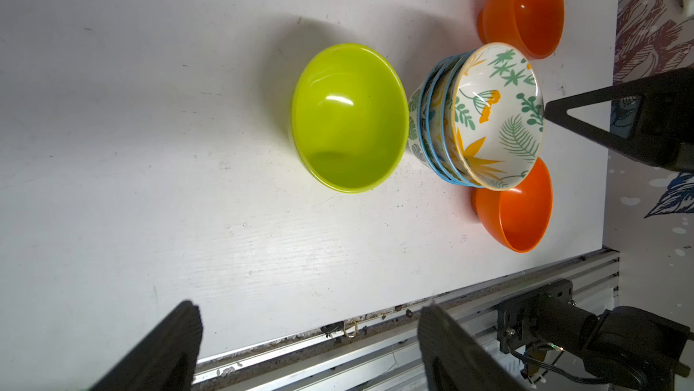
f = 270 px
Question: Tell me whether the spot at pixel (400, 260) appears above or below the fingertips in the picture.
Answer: Above.

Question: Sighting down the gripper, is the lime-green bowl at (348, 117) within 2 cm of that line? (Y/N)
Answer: N.

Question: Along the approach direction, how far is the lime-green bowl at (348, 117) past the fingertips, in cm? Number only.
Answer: 18.6

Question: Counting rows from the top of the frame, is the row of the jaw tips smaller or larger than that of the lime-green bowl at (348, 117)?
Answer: Larger.

